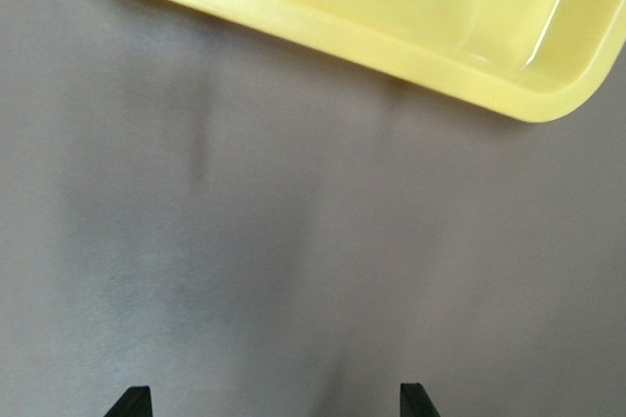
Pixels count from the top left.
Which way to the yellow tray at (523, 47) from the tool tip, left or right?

Right.

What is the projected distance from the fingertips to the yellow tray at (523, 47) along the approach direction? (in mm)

79 mm.

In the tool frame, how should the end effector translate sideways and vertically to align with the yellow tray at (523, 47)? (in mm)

Right 130 mm / up 155 mm.

